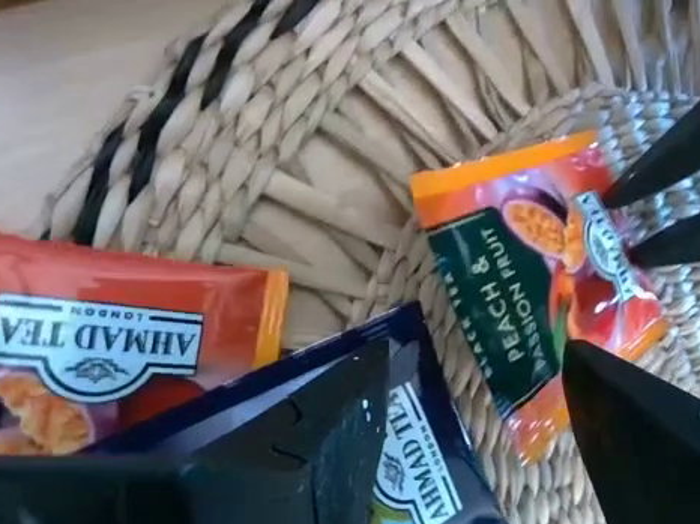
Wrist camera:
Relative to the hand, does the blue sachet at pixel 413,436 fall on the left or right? Easy: left.
